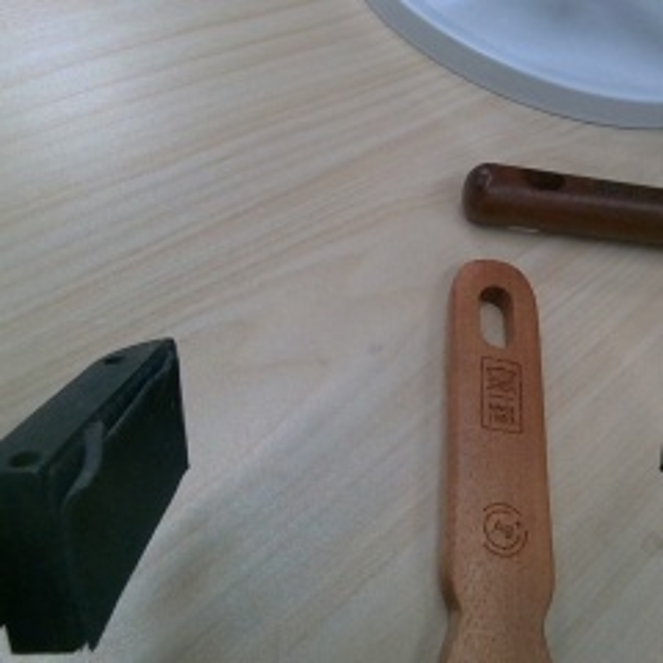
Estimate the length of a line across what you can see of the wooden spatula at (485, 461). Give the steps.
Real size: about 2.4 cm
Opposite edges: (446, 461), (545, 461)
Size in pixels = 545 - 446 = 99 px
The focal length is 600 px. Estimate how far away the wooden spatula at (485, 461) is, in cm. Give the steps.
Depth = focal length * real size / size in pixels = 600 * 2.4 / 99 = 14.5 cm
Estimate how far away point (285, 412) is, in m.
0.150
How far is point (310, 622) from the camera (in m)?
0.127
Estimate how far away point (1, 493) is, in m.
0.061
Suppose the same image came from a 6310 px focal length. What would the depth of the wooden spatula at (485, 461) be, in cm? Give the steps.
Depth = focal length * real size / size in pixels = 6310 * 2.4 / 99 = 153.0 cm
